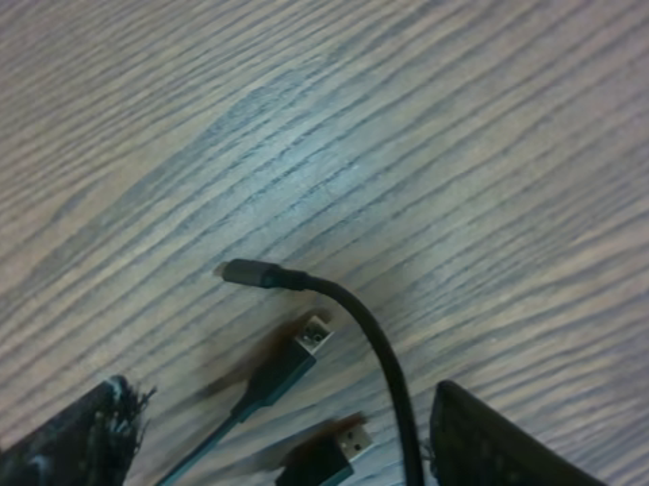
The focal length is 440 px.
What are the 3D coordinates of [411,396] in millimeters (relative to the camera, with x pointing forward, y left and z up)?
(181, -35, -62)

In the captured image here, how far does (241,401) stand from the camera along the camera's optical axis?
0.179 m

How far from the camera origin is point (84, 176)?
18.0 centimetres

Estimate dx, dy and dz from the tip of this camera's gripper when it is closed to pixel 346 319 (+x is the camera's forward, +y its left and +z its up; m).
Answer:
(0.086, -0.016, 0.003)

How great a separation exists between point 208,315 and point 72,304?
5.9cm

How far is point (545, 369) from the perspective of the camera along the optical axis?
0.183 m

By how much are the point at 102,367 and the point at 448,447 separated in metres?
0.148

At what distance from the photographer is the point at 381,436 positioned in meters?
0.180

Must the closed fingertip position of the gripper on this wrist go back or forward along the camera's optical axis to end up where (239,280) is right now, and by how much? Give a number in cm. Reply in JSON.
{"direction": "forward", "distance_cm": 8.5}

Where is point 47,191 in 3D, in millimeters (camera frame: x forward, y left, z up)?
(179, 119, 22)

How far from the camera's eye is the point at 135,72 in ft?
0.595

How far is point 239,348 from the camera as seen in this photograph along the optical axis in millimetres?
179

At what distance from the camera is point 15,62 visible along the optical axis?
18.0 centimetres

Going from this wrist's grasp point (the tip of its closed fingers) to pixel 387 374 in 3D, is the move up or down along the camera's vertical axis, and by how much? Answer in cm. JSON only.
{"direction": "down", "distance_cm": 1.9}

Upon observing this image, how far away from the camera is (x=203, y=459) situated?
178mm

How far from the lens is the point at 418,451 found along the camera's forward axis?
180mm

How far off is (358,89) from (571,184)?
0.095m

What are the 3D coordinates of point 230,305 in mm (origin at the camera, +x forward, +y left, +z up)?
(180, 39, -26)

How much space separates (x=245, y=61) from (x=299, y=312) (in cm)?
10.8

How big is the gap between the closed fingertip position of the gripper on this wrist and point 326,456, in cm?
9.9

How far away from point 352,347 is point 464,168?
0.087m

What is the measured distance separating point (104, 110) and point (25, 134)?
3.7 centimetres
